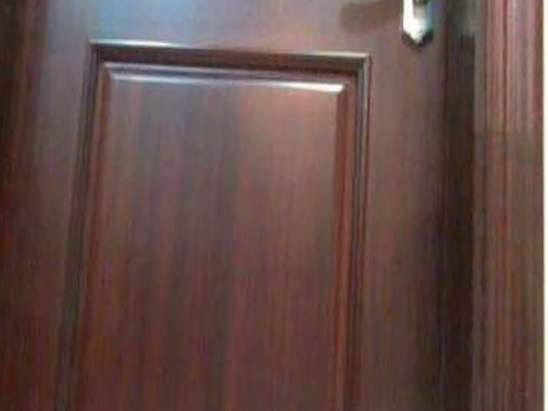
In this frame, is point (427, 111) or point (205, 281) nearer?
point (205, 281)

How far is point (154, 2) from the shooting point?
0.79 meters

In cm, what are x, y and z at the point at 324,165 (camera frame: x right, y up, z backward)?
(7.4, 4.4, -75.4)

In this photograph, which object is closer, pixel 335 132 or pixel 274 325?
pixel 274 325

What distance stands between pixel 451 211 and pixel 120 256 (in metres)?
0.48

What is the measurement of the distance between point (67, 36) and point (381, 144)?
510 mm

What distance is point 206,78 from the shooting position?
770 millimetres

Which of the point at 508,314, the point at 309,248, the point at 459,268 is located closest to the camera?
the point at 508,314

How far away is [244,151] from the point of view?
2.465ft

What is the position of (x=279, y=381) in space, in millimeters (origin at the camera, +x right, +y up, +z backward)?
(8, -191, -691)

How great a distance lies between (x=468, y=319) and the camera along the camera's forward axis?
0.64 meters

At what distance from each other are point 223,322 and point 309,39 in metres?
0.36

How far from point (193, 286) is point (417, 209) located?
34.1 centimetres

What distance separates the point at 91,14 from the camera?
778mm

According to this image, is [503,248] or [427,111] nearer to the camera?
[503,248]

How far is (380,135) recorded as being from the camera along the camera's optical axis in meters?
0.77

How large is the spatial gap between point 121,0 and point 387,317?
0.56m

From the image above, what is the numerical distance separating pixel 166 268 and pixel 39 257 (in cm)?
19.6

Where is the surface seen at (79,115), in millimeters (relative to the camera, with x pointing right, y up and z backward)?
(-306, 106, -744)

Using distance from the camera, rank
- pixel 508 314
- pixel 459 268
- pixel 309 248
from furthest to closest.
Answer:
pixel 309 248, pixel 459 268, pixel 508 314

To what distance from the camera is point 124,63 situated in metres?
0.77

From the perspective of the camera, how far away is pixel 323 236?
0.73 metres

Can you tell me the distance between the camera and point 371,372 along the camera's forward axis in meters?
0.70
